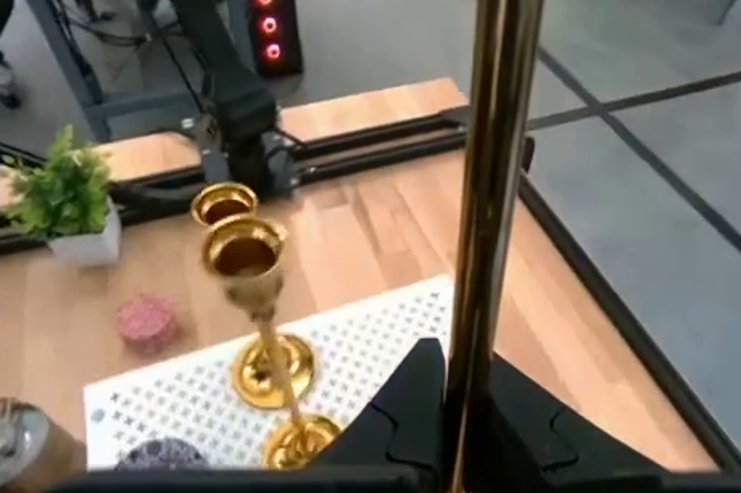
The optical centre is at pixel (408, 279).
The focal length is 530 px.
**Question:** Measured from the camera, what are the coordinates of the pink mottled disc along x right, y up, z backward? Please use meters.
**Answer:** (-0.302, -0.058, -0.610)

